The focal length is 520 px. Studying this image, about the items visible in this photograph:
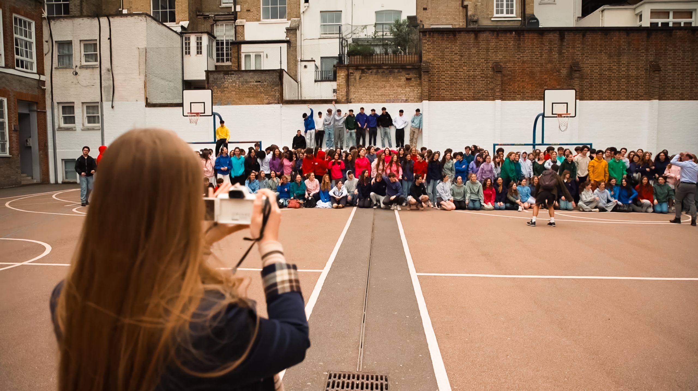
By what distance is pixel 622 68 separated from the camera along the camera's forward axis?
1053 inches

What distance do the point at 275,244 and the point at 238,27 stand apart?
124 feet

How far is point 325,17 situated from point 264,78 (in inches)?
435

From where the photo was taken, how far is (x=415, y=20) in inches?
1325

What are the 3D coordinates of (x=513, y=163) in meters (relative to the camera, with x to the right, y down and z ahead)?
(5.94, -1.16, 18.94)

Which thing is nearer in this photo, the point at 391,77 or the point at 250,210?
the point at 250,210

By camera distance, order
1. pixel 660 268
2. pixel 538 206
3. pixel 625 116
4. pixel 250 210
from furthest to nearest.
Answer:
pixel 625 116 → pixel 538 206 → pixel 660 268 → pixel 250 210

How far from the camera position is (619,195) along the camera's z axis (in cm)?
1819

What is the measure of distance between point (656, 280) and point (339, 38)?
29.4 metres

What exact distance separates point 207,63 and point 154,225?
35229mm

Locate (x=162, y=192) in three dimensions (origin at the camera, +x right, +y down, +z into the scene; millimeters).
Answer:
(-510, -9, 1432)

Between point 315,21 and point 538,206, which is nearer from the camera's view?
point 538,206

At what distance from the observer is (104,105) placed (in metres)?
29.5

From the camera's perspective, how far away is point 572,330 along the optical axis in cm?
573

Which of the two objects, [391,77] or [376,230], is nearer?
[376,230]

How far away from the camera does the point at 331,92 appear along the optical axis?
109 feet

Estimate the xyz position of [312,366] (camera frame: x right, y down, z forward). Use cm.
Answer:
(-34, 157, 482)

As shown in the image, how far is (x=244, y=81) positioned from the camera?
27875mm

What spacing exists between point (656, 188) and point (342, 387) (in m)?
16.9

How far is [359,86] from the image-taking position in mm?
27422

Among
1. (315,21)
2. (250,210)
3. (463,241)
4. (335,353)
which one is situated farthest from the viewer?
(315,21)

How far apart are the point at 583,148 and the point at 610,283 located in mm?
12329

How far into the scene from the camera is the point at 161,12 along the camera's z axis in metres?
37.0
